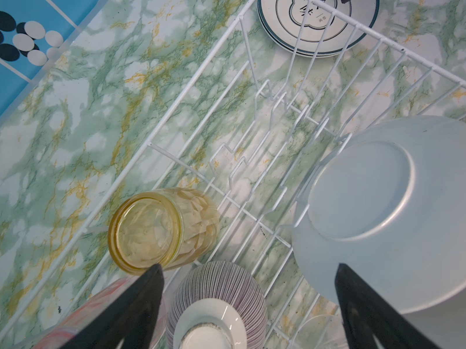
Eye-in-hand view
**Question:** How much should the claw move across and up or down to aim at the pink tumbler @ column 74, row 320?
**Answer:** 14.0 cm to the left; 9.2 cm down

**Question:** Robot, is the dividers @ column 273, row 100 under 40 cm from your finger tips? Return a boolean.
**Answer:** true

**Question:** how far forward must the claw go to be level with the pink tumbler @ column 74, row 320
**Answer:** 2.9 cm

**Question:** Is the pointing axis of your fingers within 5 cm of the yellow tumbler @ column 162, row 229? Return a boolean.
**Answer:** false

**Question:** Along the viewing direction, how far away is the yellow tumbler @ column 162, row 229?
**Answer:** 16.2 cm

